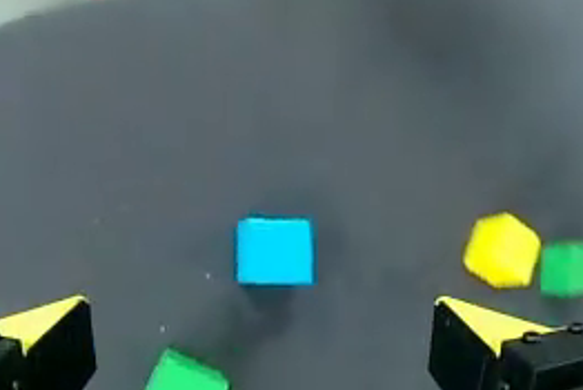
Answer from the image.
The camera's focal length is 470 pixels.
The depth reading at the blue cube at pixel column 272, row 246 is 208 millimeters.
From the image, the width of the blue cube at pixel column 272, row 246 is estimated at 34 millimeters.
